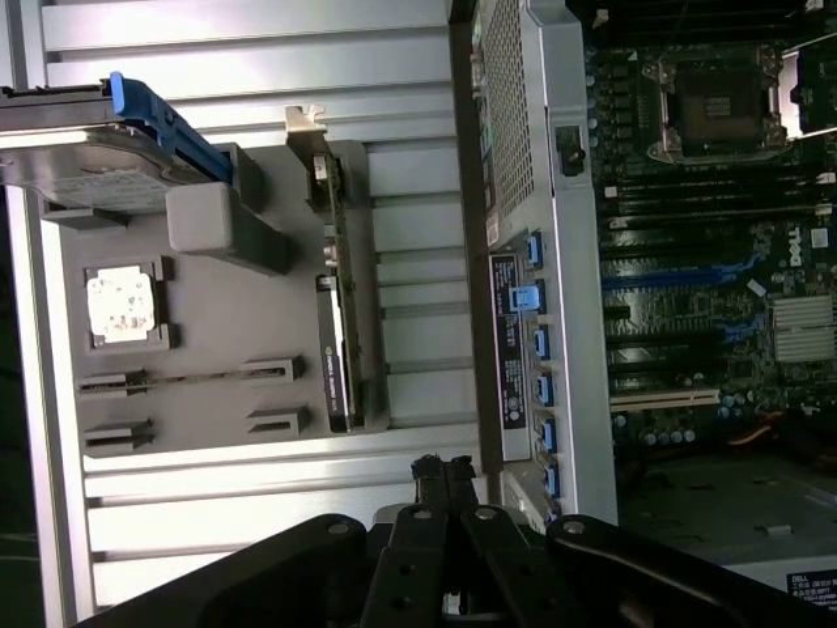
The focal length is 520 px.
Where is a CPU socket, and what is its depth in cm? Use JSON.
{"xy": [719, 101], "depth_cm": 35.0}
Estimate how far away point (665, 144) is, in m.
0.349
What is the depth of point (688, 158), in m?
0.351
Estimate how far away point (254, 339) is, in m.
0.363
